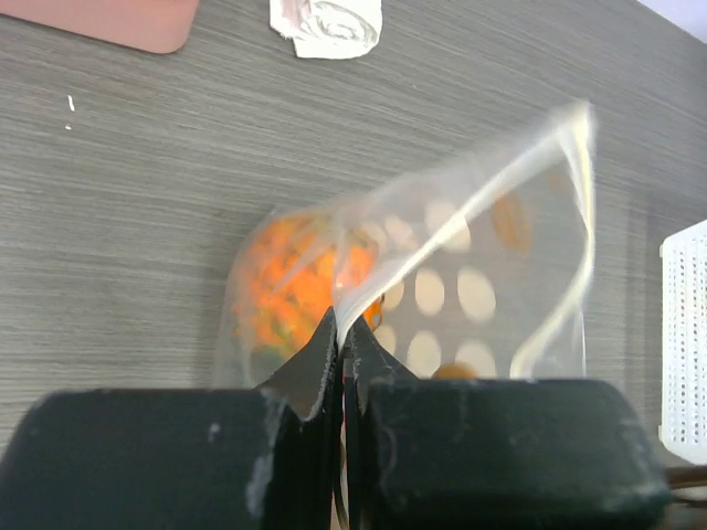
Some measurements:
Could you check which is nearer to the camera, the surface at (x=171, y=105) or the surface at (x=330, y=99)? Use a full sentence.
Of the surface at (x=171, y=105) and the surface at (x=330, y=99), the shallower in depth is the surface at (x=171, y=105).
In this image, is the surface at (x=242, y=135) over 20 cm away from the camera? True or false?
True.
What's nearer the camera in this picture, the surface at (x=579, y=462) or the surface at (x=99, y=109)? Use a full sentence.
Comparing the surface at (x=579, y=462) with the surface at (x=99, y=109), the nearer to the camera is the surface at (x=579, y=462).
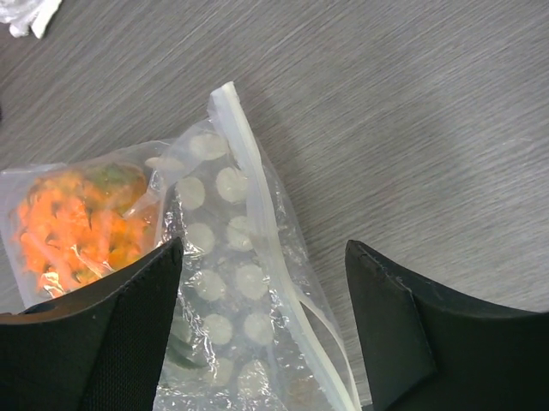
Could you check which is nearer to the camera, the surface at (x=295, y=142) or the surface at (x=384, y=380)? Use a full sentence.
Of the surface at (x=295, y=142) and the surface at (x=384, y=380), the shallower in depth is the surface at (x=384, y=380).
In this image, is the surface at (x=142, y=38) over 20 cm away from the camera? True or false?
True.
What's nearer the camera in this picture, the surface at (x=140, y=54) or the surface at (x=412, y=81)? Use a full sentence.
Comparing the surface at (x=140, y=54) with the surface at (x=412, y=81), the nearer to the camera is the surface at (x=412, y=81).
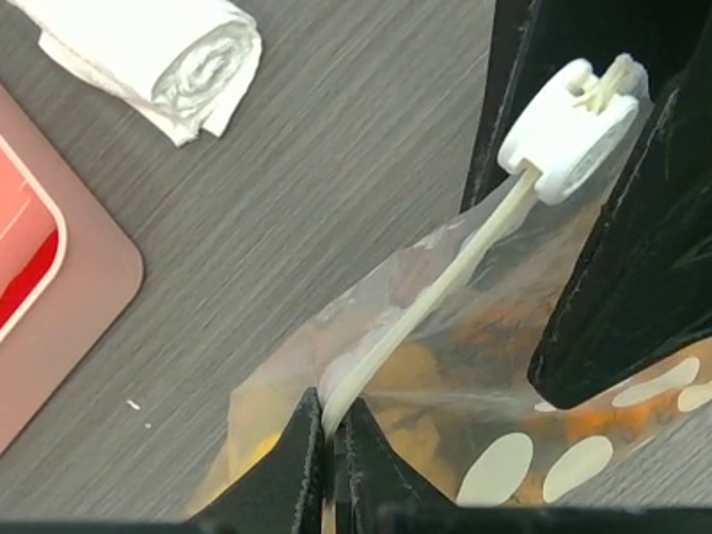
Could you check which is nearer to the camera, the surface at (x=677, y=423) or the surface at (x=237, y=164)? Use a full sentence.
Of the surface at (x=677, y=423) and the surface at (x=237, y=164), the shallower in depth is the surface at (x=677, y=423).
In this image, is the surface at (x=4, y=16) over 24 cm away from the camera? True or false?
True.
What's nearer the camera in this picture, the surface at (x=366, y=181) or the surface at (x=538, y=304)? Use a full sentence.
Comparing the surface at (x=366, y=181) with the surface at (x=538, y=304), the nearer to the camera is the surface at (x=538, y=304).
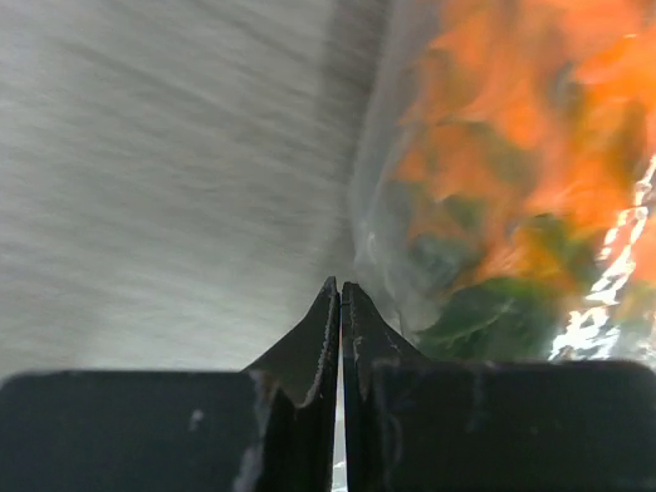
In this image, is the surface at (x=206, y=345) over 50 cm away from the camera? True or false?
False.
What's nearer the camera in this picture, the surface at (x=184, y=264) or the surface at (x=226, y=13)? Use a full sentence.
Comparing the surface at (x=184, y=264) with the surface at (x=226, y=13), the nearer to the camera is the surface at (x=226, y=13).
